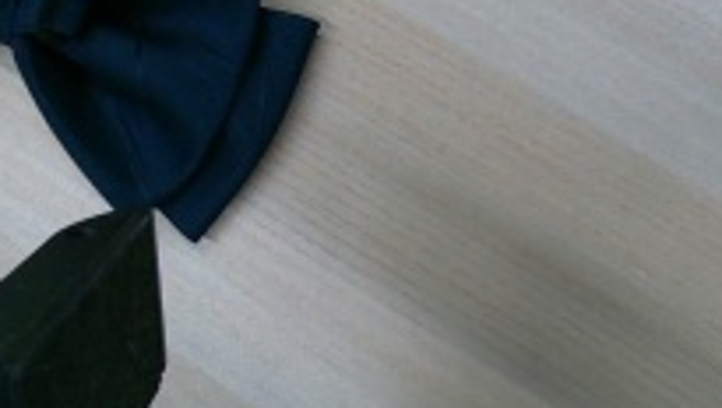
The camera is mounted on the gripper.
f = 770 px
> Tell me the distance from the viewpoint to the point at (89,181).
around 5.9 in
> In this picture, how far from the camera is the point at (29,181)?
around 6.3 in
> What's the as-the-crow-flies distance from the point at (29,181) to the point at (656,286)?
around 4.9 in
